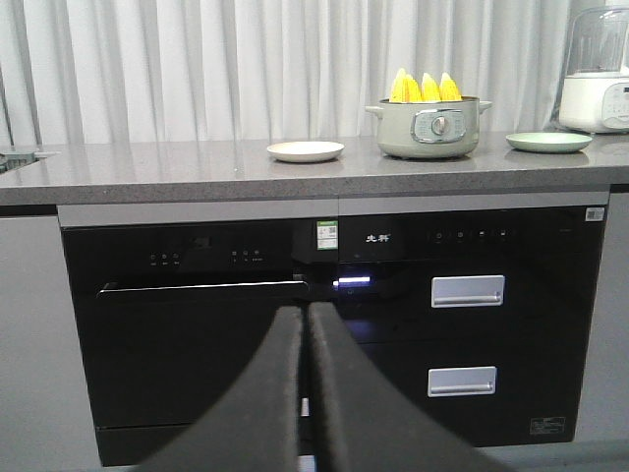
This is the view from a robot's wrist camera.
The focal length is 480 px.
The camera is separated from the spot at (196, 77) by 1.567 m.
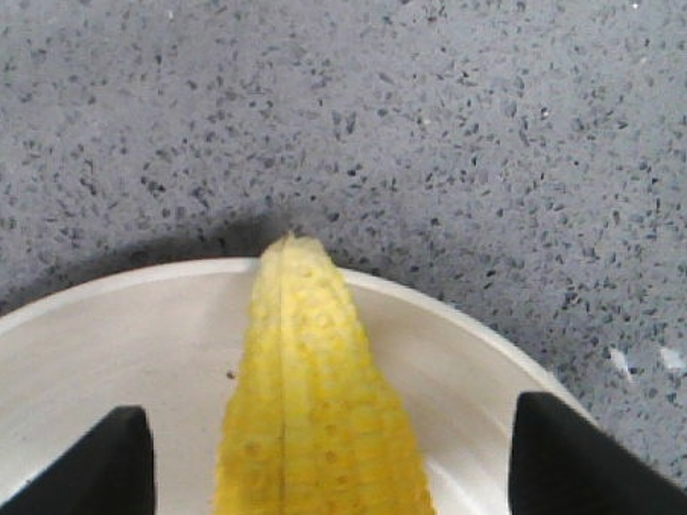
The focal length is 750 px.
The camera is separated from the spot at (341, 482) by 0.125 m.
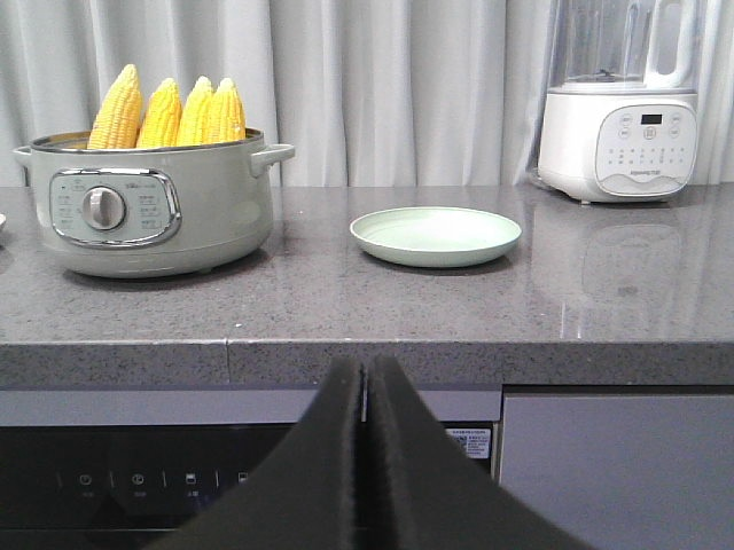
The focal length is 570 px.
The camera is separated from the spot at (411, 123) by 1.020 m.
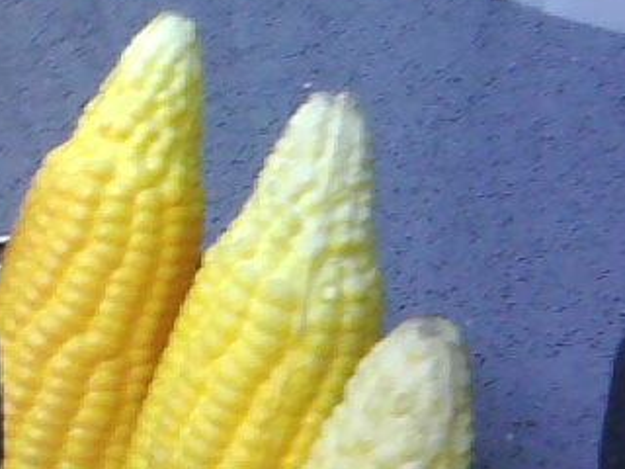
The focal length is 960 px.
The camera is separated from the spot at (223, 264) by 0.191 m.
